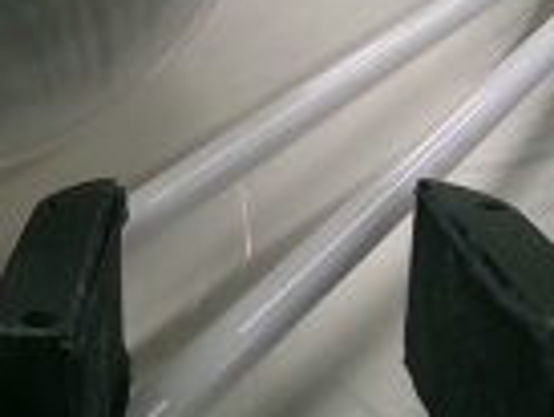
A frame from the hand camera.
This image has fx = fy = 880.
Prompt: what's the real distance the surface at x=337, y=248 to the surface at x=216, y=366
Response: 1.1 inches

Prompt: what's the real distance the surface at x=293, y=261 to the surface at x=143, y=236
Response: 1.0 inches

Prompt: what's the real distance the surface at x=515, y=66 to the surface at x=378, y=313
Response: 1.9 inches

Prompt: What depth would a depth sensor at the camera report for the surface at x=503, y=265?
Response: 3.1 inches

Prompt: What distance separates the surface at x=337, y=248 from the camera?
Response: 5.6 inches

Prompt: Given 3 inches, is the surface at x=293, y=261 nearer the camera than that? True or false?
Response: false

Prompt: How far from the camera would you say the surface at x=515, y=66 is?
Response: 6.0 inches

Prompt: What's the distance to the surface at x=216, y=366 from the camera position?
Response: 5.2 inches

